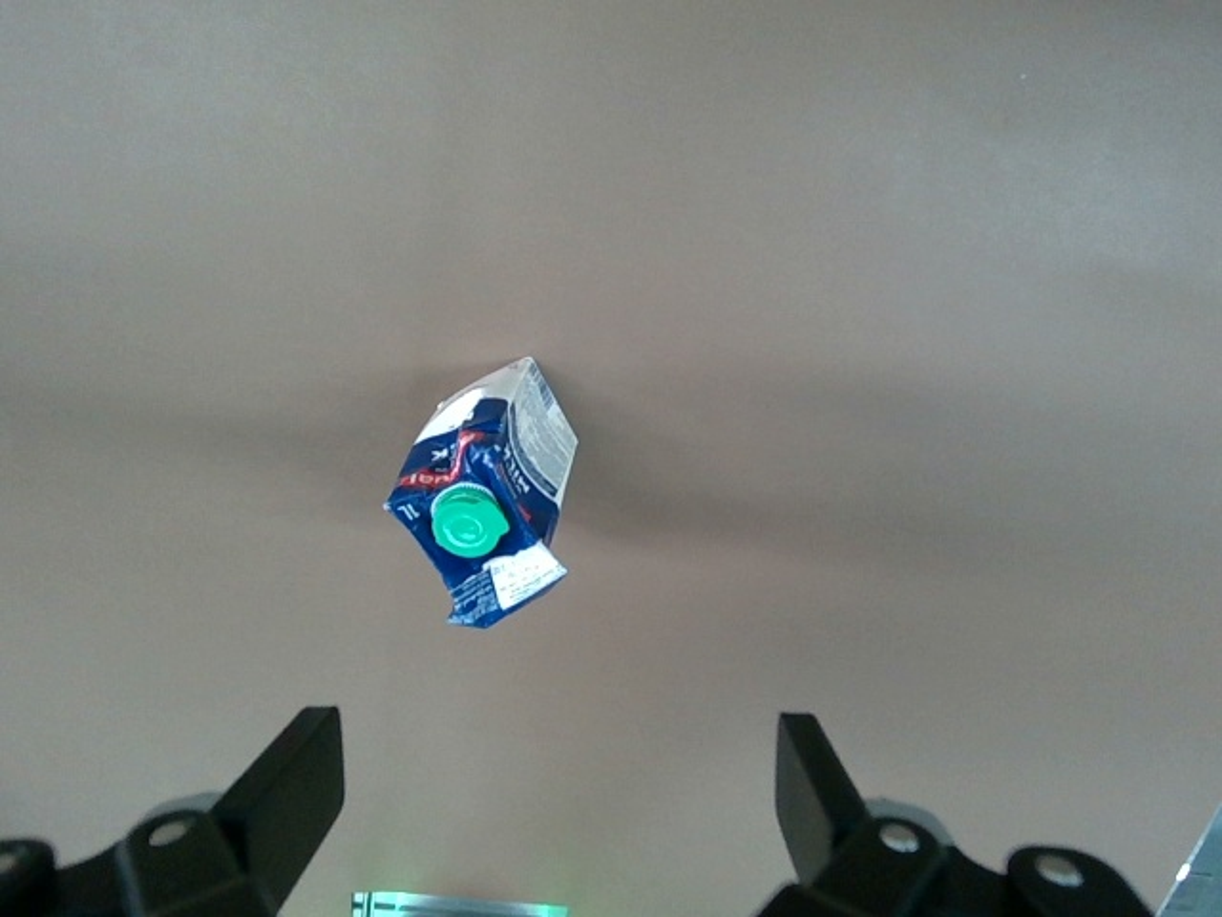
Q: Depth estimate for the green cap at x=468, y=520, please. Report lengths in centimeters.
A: The distance between the lens and the green cap at x=468, y=520 is 34.1 cm.
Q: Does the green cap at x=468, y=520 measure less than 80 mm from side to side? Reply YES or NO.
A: YES
